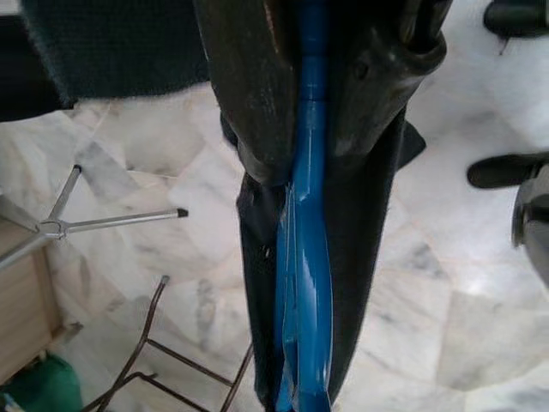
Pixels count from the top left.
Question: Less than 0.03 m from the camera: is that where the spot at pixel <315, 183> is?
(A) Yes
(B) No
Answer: (B) No

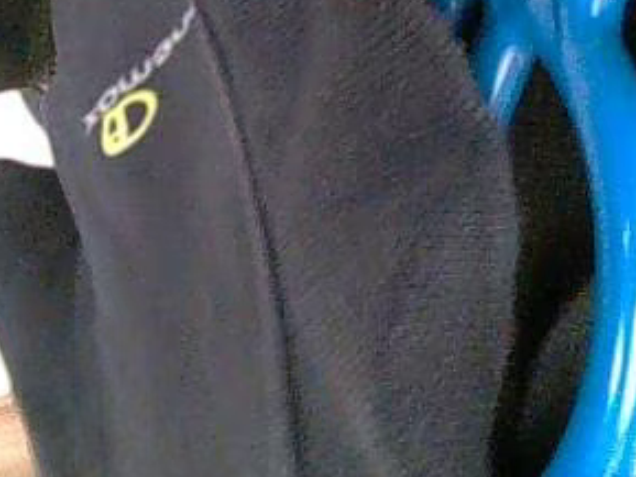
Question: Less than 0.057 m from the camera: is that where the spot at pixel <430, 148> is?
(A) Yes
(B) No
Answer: (B) No

